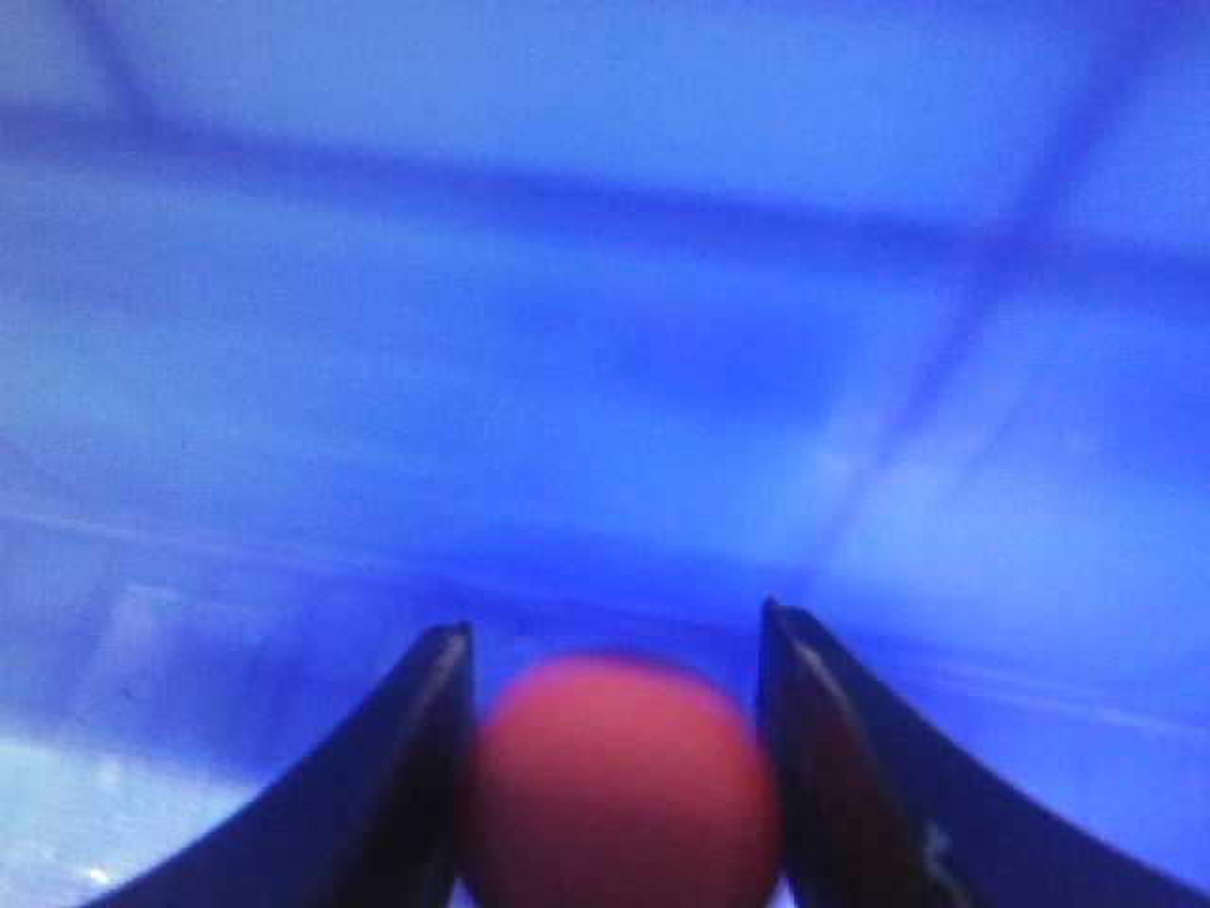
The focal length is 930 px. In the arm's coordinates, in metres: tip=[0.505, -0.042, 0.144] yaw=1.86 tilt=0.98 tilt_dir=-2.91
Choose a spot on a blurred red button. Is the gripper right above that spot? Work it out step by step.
Blurred red button: at (621, 785)
Spot straight below the gripper: (622, 688)
Offset right in the picture ≈ -0.001 m
Offset up in the picture ≈ -0.015 m
Picture right, in the arm's axes = (cos(yaw), sin(yaw)) = (cos(1.86), sin(1.86)) = (-0.285, 0.958)
Picture up, in the arm's axes = (-sin(yaw), cos(yaw)) = (-0.958, -0.285)
Move = offset right · picture right + offset up · picture up = -0.001 · (-0.285, 0.958) + (-0.015) · (-0.958, -0.285) = (0.015, 0.003) m
Goal = tip + move = (0.505, -0.042) + (0.015, 0.003) = (0.520, -0.039) m
Distance to move = √(0.015² + 0.003²) = 0.015 m
Lined up (within 0.02 m)? 0.015 < 0.02, so yes
